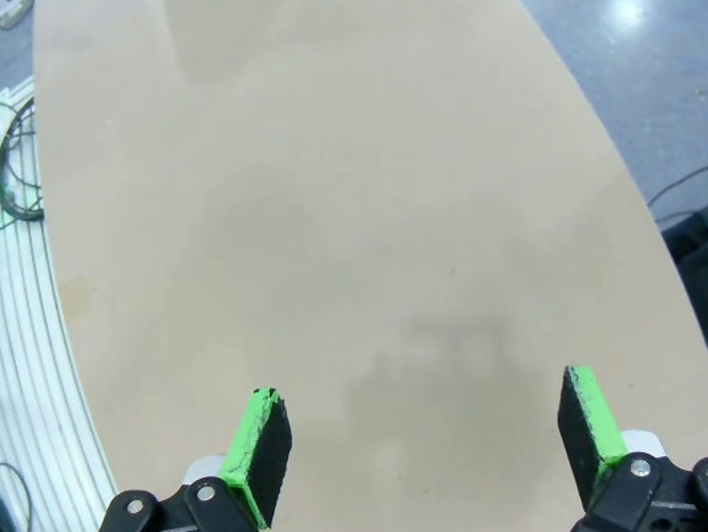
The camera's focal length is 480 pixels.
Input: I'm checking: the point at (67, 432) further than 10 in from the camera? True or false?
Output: true
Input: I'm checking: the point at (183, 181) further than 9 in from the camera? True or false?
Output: true
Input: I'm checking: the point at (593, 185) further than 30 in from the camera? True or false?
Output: false
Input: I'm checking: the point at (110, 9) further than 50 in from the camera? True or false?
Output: false
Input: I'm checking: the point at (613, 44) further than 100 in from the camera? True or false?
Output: false
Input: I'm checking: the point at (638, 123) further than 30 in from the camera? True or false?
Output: true
